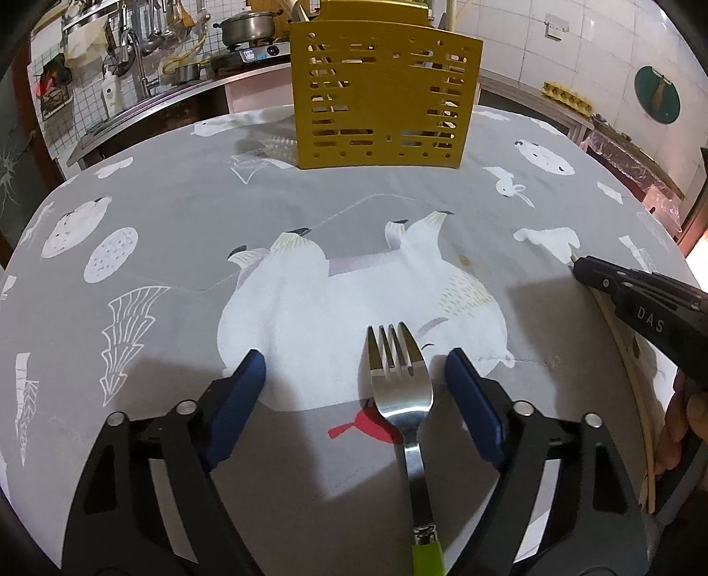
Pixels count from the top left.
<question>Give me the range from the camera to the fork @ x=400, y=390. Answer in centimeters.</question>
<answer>10.2</answer>
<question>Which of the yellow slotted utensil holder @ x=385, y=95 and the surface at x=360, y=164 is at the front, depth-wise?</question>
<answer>yellow slotted utensil holder @ x=385, y=95</answer>
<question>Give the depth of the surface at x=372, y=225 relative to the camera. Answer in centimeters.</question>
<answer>17.4</answer>
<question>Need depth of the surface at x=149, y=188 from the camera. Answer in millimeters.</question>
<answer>209</answer>
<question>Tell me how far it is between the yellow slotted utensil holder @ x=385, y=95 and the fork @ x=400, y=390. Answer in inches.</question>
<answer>8.0</answer>
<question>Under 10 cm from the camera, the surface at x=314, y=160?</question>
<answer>No</answer>
